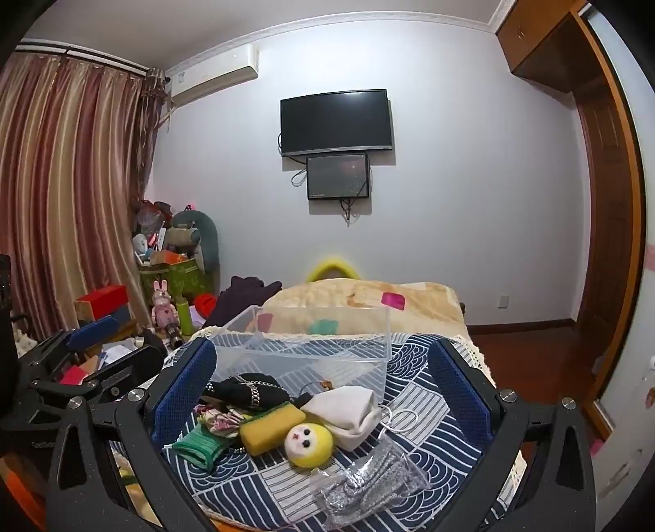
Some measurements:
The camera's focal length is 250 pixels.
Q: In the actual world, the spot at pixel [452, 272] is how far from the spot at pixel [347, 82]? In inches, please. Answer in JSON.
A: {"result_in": 59.6}
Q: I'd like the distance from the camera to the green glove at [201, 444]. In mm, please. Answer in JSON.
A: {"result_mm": 202}
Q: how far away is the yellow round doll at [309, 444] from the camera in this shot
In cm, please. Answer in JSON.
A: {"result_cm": 19.6}
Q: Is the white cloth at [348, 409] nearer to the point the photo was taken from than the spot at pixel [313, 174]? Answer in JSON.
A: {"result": true}
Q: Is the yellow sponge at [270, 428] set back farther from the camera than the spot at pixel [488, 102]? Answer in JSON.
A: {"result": false}
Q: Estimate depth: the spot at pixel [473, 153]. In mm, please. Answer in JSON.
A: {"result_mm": 1331}
